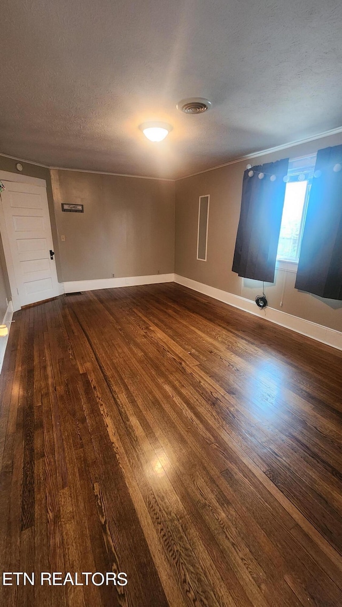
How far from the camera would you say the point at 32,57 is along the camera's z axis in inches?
64.4

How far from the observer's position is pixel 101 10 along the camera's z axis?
4.15 feet

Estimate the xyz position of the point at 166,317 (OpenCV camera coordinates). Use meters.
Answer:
(-0.07, 0.24, 4.05)

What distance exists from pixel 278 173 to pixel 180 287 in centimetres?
328

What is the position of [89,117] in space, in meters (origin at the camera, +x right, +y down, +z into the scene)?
(-0.83, -1.91, 2.49)

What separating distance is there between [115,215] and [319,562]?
19.2 feet

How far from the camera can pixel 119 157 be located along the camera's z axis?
4.04 metres

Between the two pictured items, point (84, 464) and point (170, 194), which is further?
point (170, 194)

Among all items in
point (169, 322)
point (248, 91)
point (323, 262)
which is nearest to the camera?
point (248, 91)

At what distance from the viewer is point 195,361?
275 centimetres

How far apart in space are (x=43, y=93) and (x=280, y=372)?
3389mm

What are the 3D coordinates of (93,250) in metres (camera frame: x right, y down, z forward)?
(-1.76, -1.20, 5.52)

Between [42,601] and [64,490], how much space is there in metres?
0.44

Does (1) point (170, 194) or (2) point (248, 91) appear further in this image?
(1) point (170, 194)

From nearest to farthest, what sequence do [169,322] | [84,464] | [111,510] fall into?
[111,510] < [84,464] < [169,322]

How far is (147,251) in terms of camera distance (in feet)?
20.3

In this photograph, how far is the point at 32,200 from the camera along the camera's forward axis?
441 cm

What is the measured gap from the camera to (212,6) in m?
1.23

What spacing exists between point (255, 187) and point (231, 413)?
3345 millimetres

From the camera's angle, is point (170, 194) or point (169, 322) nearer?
point (169, 322)

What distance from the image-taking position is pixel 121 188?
5.52 meters

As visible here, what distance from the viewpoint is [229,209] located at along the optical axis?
14.7 feet

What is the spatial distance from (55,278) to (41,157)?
2.21 metres
